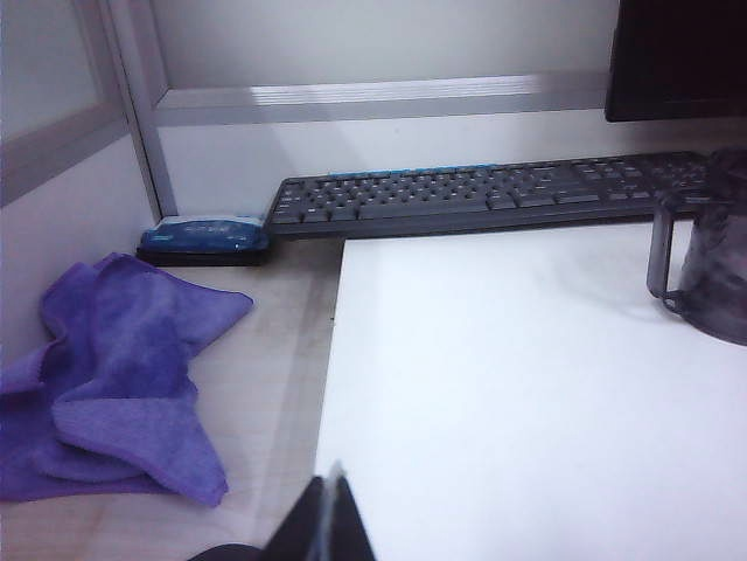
Query: Distance the end effector must still advance to draw level with the cup?
Result: 0.214 meters.
Query: Distance the end effector must still advance to draw level with the crumpled purple cloth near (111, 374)?
Result: 0.204 meters.
Query: Distance the end effector must still advance to draw level with the black keyboard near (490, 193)?
Result: 0.397 meters.
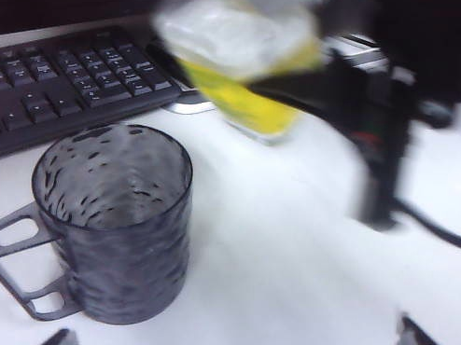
Query: Distance the end effector must still advance to draw level with the bottle near (237, 53)?
Result: 0.129 meters.
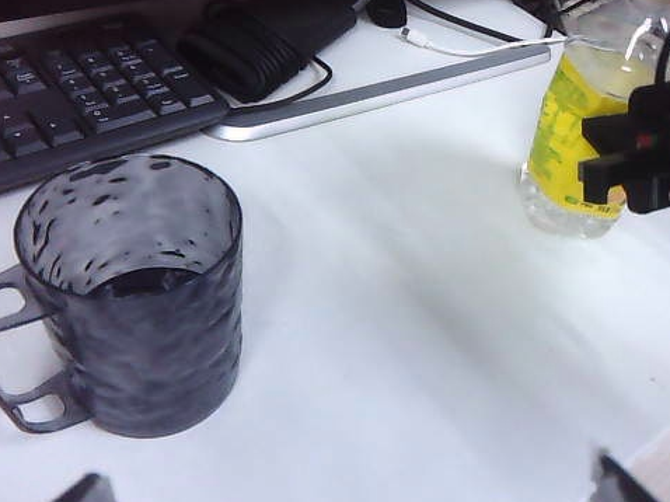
Query: Distance the end effector must still advance to draw level with the keyboard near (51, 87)?
Result: 0.317 meters.
